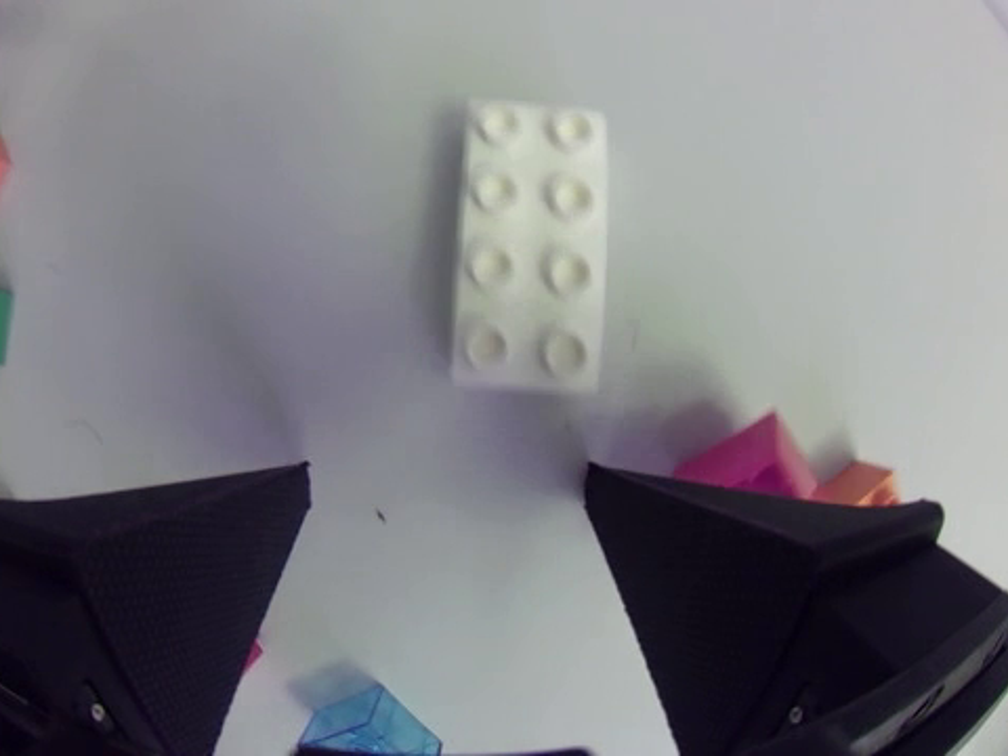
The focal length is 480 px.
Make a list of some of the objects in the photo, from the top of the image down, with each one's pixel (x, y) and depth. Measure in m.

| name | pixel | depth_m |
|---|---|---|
| white toy brick | [530, 280] | 0.092 |
| pink toy block | [763, 456] | 0.086 |
| blue translucent block | [372, 721] | 0.104 |

